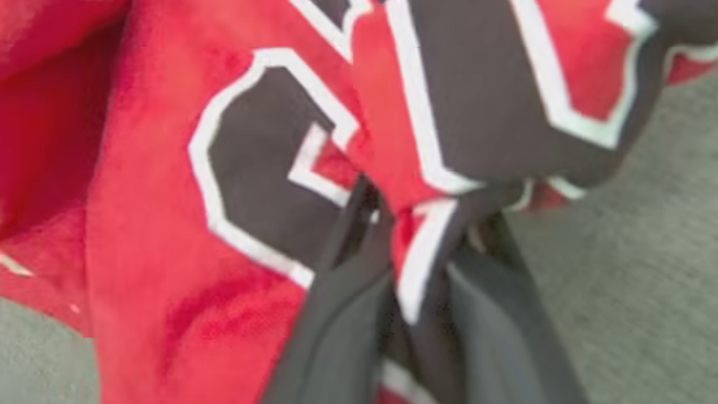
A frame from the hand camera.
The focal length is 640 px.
Operator: Which lies at a shorter distance from the camera: the spot at pixel (410, 316) or the spot at pixel (662, 398)?
Robot: The spot at pixel (410, 316).
Operator: Quick one: depth of the spot at pixel (640, 390)? Use millimetres.
Robot: 137 mm.
Operator: Tell me how far into the scene the spot at pixel (236, 120) sits, measured from the camera. Use millimetres.
Robot: 103 mm.
